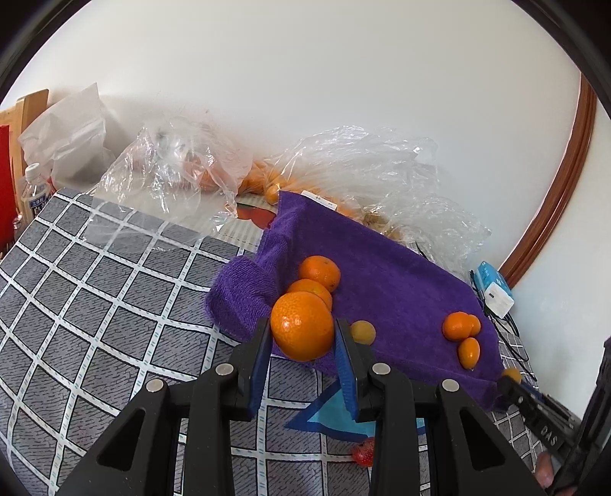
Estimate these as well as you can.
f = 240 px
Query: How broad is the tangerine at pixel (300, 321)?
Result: 3.0 cm
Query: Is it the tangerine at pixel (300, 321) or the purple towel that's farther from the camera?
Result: the purple towel
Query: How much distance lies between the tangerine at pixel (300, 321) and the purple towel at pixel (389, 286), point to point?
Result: 22.1 cm
